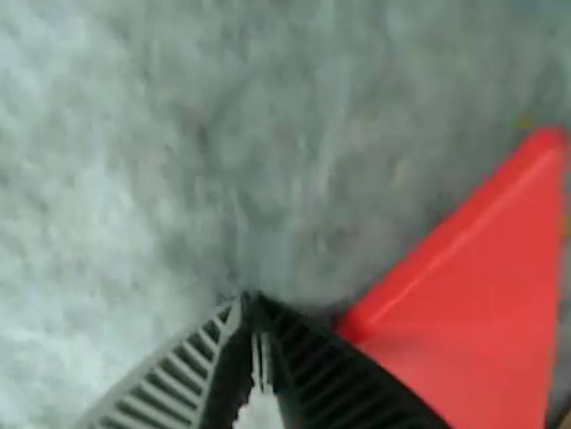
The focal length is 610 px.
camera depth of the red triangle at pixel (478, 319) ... 11.1cm.
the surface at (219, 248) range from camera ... 11.1cm.
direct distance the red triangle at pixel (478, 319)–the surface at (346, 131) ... 4.4cm.
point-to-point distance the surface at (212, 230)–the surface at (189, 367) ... 2.4cm.
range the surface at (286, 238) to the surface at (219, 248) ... 1.2cm.
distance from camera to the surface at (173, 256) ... 11.1cm.
